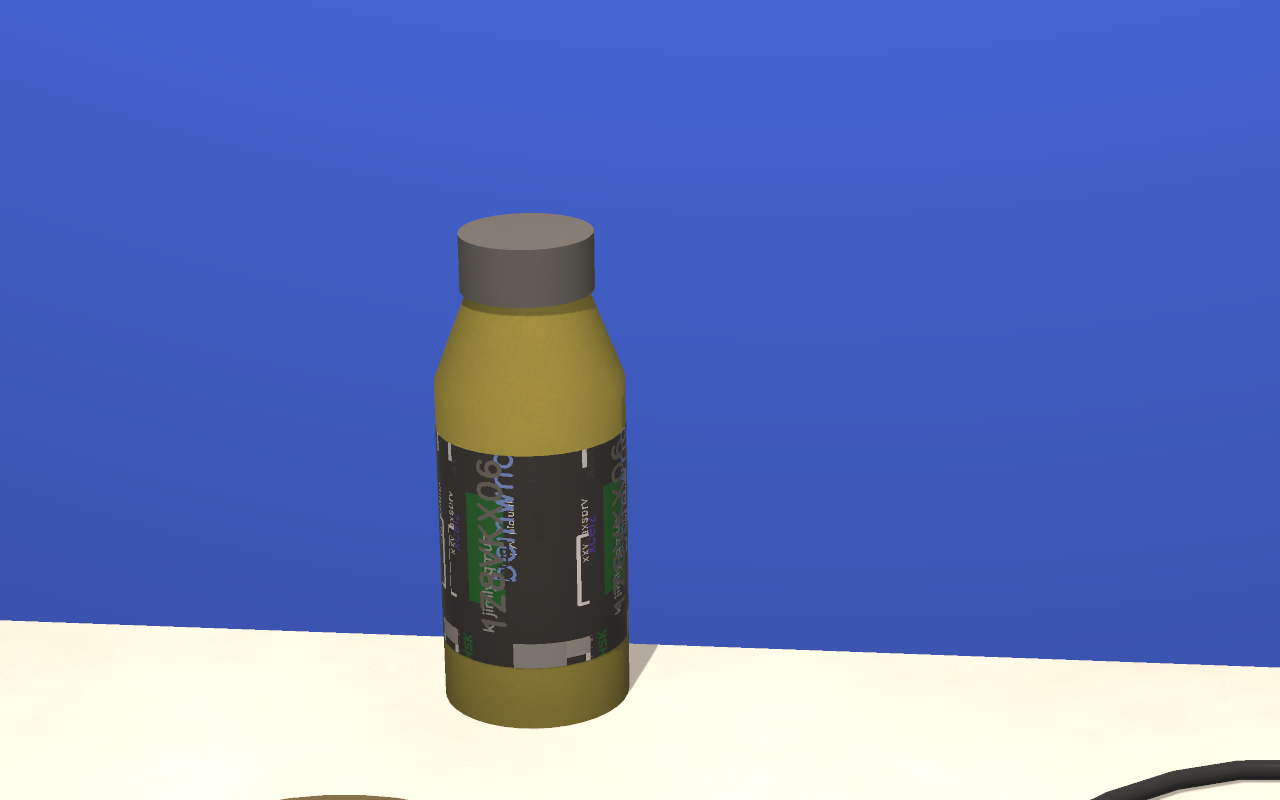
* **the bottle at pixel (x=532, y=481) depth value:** 575 mm
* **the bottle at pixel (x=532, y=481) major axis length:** 116 mm
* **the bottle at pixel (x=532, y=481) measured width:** 42 mm
